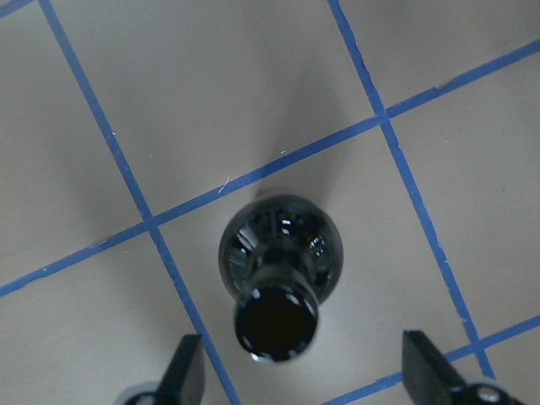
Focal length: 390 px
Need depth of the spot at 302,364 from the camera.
approximately 38.6 cm
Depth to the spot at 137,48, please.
approximately 36.1 cm
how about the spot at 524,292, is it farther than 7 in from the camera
yes
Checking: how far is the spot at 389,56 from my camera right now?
approximately 35.2 cm
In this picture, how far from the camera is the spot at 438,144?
approximately 35.8 cm
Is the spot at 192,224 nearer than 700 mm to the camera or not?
yes
